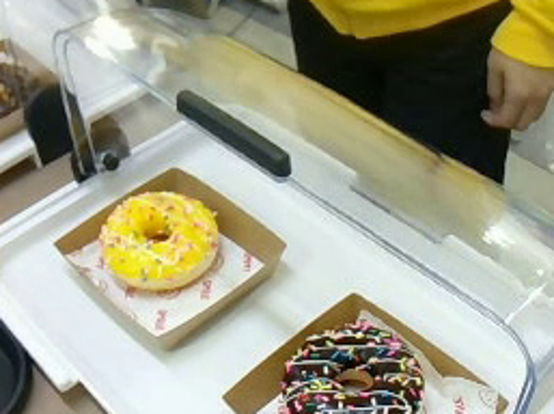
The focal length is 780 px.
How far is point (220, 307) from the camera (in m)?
0.578
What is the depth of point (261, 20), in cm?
266.8
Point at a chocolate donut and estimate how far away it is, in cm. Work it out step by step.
Pixel: (352, 382)
Edge pixels: (287, 408), (419, 367)
Size in the image = sqrt((419 - 287)**2 + (408 - 367)**2) = 138 px
True size ~ 9.0 cm
Distance from the camera = focal length * true size / size in the image = 780 * 9.0 / 138 = 50.9 cm
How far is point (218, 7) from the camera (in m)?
2.804
